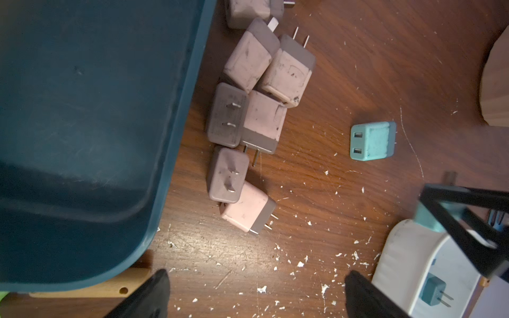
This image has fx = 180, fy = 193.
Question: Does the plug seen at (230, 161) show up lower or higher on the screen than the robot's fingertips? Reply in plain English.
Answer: The plug seen at (230, 161) is higher in the camera image.

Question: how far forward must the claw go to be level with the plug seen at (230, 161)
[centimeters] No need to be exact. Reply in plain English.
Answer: The fingertips would draw even with the plug seen at (230, 161) after a forward move of 7cm.

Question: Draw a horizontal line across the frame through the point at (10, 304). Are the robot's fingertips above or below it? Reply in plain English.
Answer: The robot's fingertips appear above the point at (10, 304) in the frame.

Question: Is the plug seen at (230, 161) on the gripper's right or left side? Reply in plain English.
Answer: In this image, the plug seen at (230, 161) sits on the gripper's left.

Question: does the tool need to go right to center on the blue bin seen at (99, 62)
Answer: no

